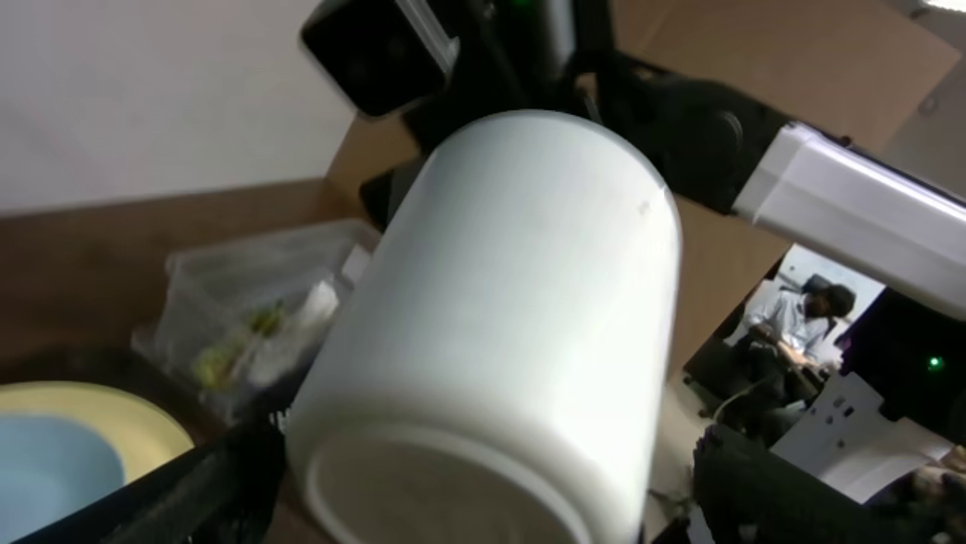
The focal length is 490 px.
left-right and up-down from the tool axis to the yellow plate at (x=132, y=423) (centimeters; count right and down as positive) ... (-28.5, 20.8)
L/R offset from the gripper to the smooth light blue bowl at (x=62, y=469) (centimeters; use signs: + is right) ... -28.9
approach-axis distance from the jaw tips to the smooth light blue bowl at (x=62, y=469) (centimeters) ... 16.7
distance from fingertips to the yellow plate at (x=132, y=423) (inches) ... 16.5
